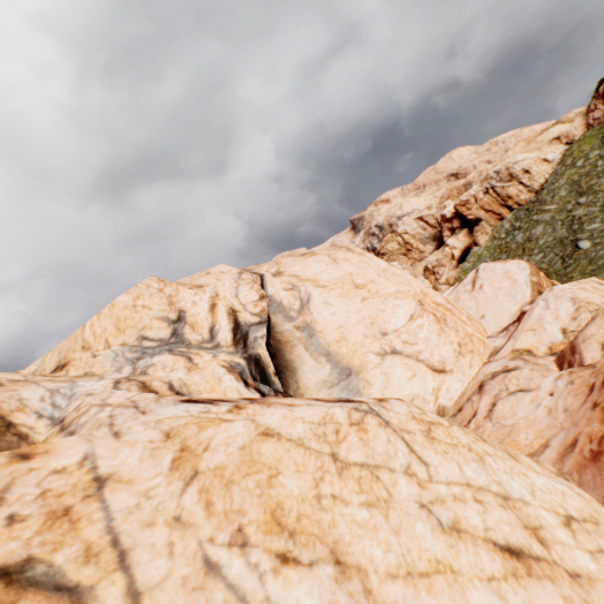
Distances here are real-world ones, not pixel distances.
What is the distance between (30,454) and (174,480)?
1.55 m

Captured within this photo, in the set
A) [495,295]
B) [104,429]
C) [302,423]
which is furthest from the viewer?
[495,295]

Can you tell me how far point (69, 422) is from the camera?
5.48 metres

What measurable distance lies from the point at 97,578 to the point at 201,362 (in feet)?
19.9

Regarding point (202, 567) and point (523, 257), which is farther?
point (523, 257)

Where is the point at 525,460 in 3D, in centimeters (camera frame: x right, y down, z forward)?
(399, 284, 669)

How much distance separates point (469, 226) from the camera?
168 ft

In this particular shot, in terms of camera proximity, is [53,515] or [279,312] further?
[279,312]

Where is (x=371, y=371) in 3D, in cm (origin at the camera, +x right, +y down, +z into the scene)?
(219, 221, 1167)

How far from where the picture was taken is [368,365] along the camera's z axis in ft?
38.7

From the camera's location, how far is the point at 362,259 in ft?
56.4

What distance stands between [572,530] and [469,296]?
12814mm

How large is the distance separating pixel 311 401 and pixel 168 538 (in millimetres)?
3608

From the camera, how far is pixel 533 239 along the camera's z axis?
39.8 meters

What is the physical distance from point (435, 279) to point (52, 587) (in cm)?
5327

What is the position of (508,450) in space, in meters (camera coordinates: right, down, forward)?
(3.81, 2.74, 6.89)

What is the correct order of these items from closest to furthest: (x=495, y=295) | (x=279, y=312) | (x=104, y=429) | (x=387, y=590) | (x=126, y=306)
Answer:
(x=387, y=590) → (x=104, y=429) → (x=126, y=306) → (x=279, y=312) → (x=495, y=295)

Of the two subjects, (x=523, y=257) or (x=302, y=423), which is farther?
(x=523, y=257)

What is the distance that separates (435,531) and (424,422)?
2338mm

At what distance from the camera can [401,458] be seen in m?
5.55

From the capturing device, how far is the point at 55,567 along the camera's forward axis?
2.83 meters

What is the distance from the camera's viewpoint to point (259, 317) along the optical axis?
11130 millimetres

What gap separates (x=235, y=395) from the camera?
798cm
